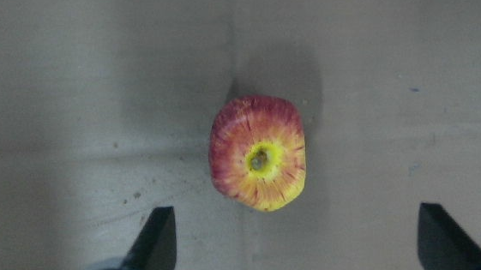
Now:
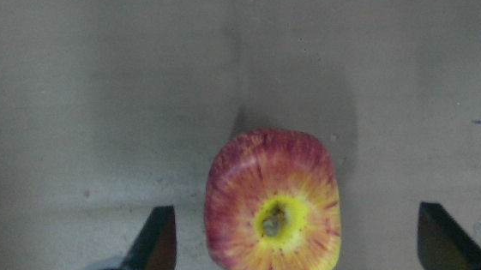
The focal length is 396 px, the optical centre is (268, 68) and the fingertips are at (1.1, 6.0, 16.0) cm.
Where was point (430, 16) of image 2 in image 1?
[381, 9]
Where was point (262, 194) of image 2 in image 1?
[250, 141]
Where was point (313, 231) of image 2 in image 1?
[285, 166]
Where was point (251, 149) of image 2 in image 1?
[243, 110]
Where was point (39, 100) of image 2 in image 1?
[76, 73]
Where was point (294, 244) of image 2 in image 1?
[272, 175]
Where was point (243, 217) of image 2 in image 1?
[237, 156]
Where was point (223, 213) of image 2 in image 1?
[223, 154]
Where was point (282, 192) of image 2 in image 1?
[264, 139]
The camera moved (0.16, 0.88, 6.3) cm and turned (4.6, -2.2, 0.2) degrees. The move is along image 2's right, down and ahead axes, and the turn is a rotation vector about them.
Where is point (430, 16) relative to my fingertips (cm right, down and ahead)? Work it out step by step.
In image 1: (381, 9)
Lens distortion: small
Without the rotation = (381, 9) rotated by (-4.6, 2.2, -0.2) degrees = (396, 40)
Parallax in x = 396 - 430 = -34 px
Pixels from centre = 396 - 268 = 128 px
Depth = (focal length × move right - pixels from centre × move ahead) / parallax = (396 × 0.16 - 128 × 6.3) / (-34) = (63.36 - 806.4) / (-34) = -743.04 / (-34) = 21.9 cm
Right of the camera = (x - centre x) × depth / focal length = (430 - 268) × 21.9 / 396 = 9.0 cm
Down from the camera = (y - centre y) × depth / focal length = (16 - 68) × 21.9 / 396 = -2.9 cm
From the fingertips = (right, down, depth) - fingertips = (9.0, -2.9, 21.9) - (1.1, 6.0, 16.0) = (7.9, -8.9, 5.9) cm
Between the fingers? no
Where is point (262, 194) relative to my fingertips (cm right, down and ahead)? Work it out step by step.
In image 1: (250, 141)
Lens distortion: small
Without the rotation = (250, 141) rotated by (-4.6, 2.2, -0.2) degrees = (265, 174)
Parallax in y = 174 - 194 = -20 px
Pixels from centre = 174 - 68 = 106 px
Depth = (focal length × move down - pixels from centre × move ahead) / parallax = (396 × 0.88 - 106 × 6.3) / (-20) = (348.48 - 667.8) / (-20) = -319.32 / (-20) = 16.0 cm
Right of the camera = (x - centre x) × depth / focal length = (262 - 268) × 16.0 / 396 = -0.2 cm
Down from the camera = (y - centre y) × depth / focal length = (194 - 68) × 16.0 / 396 = 5.1 cm
From the fingertips = (right, down, depth) - fingertips = (-0.2, 5.1, 16.0) - (1.1, 6.0, 16.0) = (-1.3, -0.9, 0.0) cm
Between the fingers? yes
